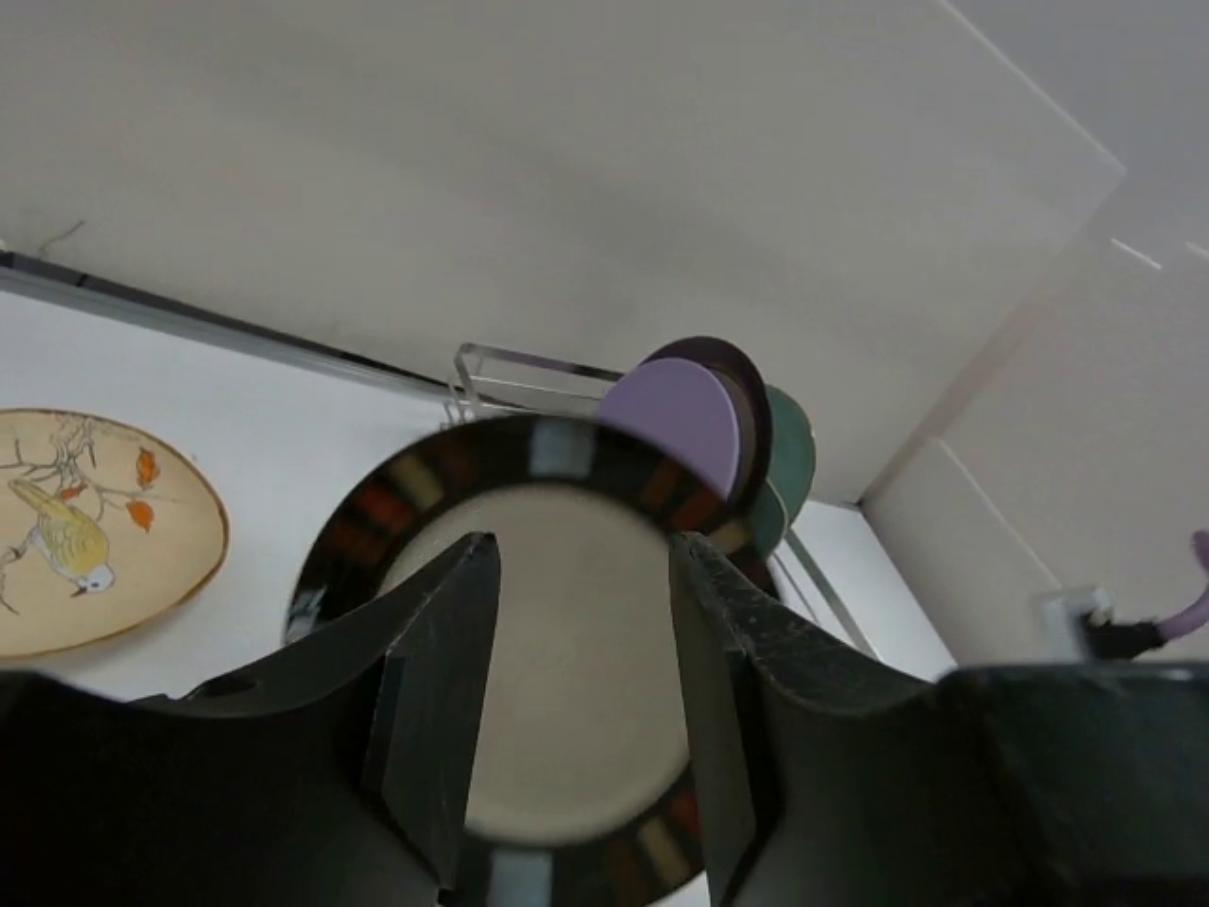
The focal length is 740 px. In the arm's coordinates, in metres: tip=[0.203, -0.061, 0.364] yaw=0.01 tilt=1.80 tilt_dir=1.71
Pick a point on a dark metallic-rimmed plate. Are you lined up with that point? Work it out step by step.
Dark metallic-rimmed plate: at (639, 860)
Where the gripper would land if lowered straight down: below the picture
Gap right in the picture: about 0.114 m
Gap up in the picture: about 0.039 m
Picture right, in the arm's axes = (cos(yaw), sin(yaw)) = (cos(0.01), sin(0.01)) = (1.000, 0.010)
Picture up, in the arm's axes = (-sin(yaw), cos(yaw)) = (-0.010, 1.000)
Move = gap right * picture right + gap up * picture up = 0.114 * (1.000, 0.010) + 0.039 * (-0.010, 1.000) = (0.114, 0.040) m
Target = tip + move = (0.203, -0.061) + (0.114, 0.040) = (0.317, -0.021) m
Length of the move = sqrt(0.114^2 + 0.040^2) = 0.121 m
Lined up (within 0.02 m)? 0.121 >= 0.02, so no
